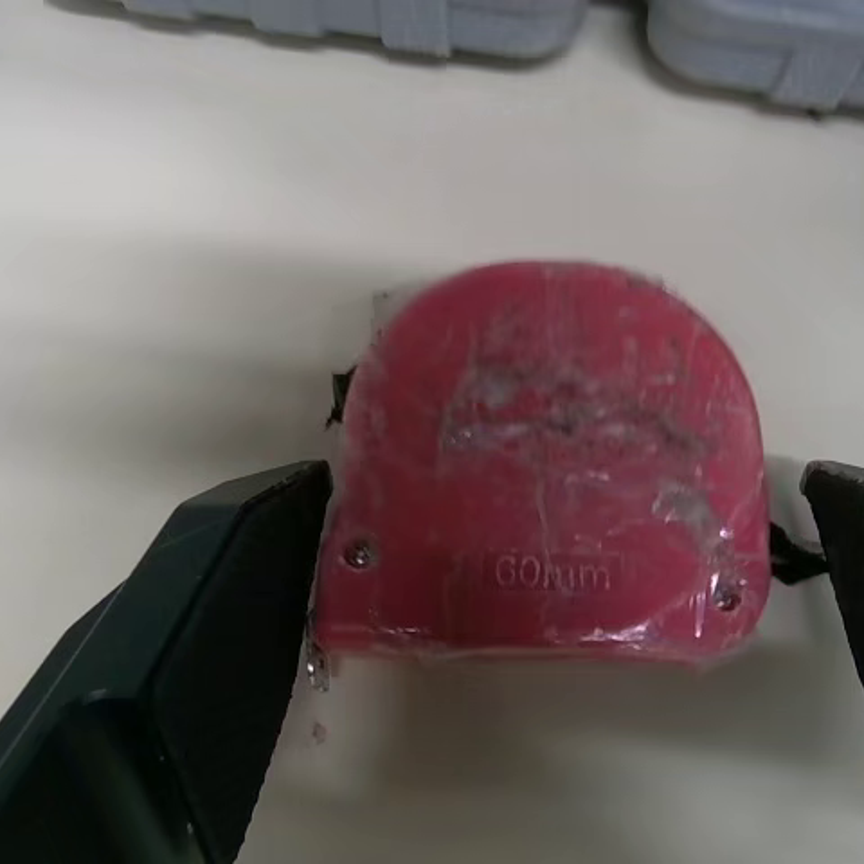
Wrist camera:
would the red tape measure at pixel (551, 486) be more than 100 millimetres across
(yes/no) no
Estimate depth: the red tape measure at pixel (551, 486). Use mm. 86
